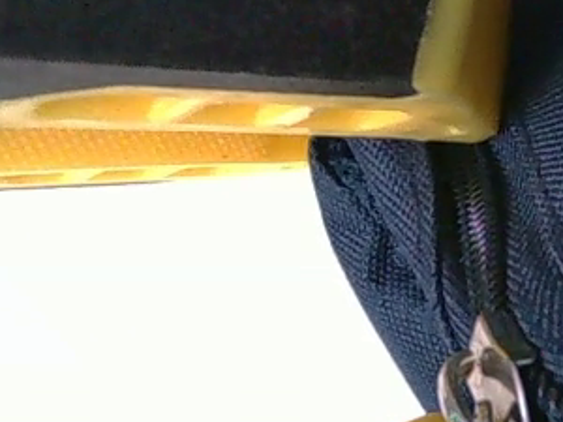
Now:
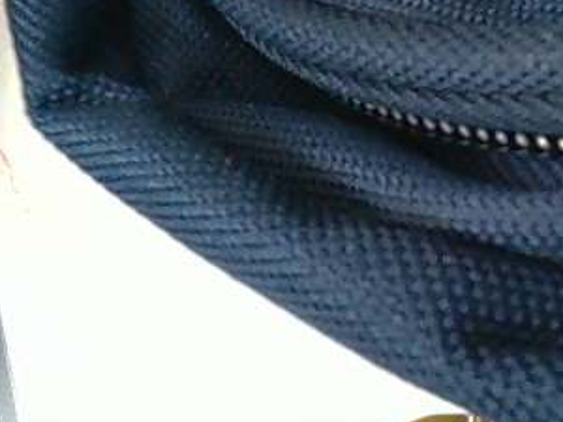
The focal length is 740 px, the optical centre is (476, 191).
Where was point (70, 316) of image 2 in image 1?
out of view
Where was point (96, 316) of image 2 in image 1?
out of view
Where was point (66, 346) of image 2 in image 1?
out of view
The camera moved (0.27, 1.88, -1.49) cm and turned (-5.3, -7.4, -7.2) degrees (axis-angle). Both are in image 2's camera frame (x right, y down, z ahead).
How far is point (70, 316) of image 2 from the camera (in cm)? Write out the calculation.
Match in image 1: out of view, so can't triangulate
Depth by eye ≈ 21.4 cm
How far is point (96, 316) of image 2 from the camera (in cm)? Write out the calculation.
Match in image 1: out of view, so can't triangulate
Depth by eye ≈ 20.7 cm
